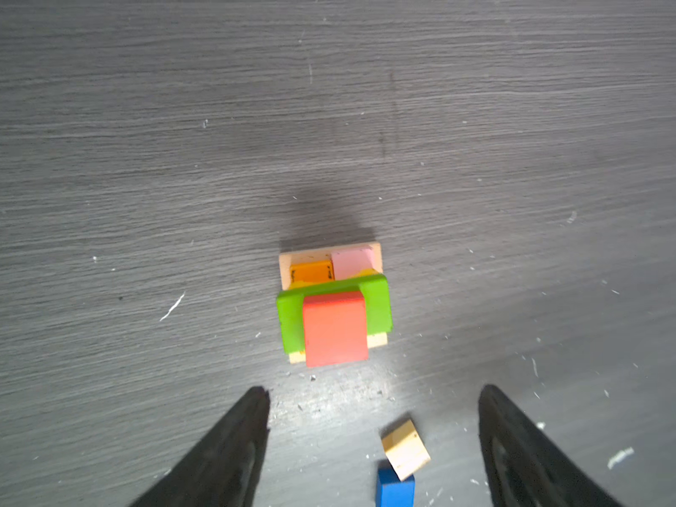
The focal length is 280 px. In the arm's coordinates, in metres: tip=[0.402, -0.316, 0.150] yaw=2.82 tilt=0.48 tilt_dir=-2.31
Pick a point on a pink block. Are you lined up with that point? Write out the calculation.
Pink block: at (350, 261)
Going straight down, the gripper lands at: (347, 349)
Gap right in the image ≈ 0.010 m
Gap up in the image ≈ 0.036 m
Image right, in the arm's axes = (cos(yaw), sin(yaw)) = (cos(2.82), sin(2.82)) = (-0.949, 0.316)
Image up, in the arm's axes = (-sin(yaw), cos(yaw)) = (-0.316, -0.949)
Move = gap right × image right + gap up × image up = 0.010 × (-0.949, 0.316) + 0.036 × (-0.316, -0.949) = (-0.021, -0.031) m
New position = tip + move = (0.402, -0.316) + (-0.021, -0.031) = (0.381, -0.347) m
Length of the move = √((-0.021)² + (-0.031)²) = 0.037 m
Lined up (within 0.02 m)? 0.037 ≥ 0.02, so no
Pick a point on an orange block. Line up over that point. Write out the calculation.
Orange block: at (333, 312)
Going straight down, the gripper lands at: (347, 349)
Gap right in the image ≈ -0.006 m
Gap up in the image ≈ 0.018 m
Image right, in the arm's axes = (cos(yaw), sin(yaw)) = (cos(2.82), sin(2.82)) = (-0.949, 0.316)
Image up, in the arm's axes = (-sin(yaw), cos(yaw)) = (-0.316, -0.949)
Move = gap right × image right + gap up × image up = -0.006 × (-0.949, 0.316) + 0.018 × (-0.316, -0.949) = (0.000, -0.019) m
New position = tip + move = (0.402, -0.316) + (0.000, -0.019) = (0.402, -0.335) m
Length of the move = √(0.000² + (-0.019)²) = 0.019 m
Lined up to begin with (within 0.02 m)? 0.019 < 0.02, so yes
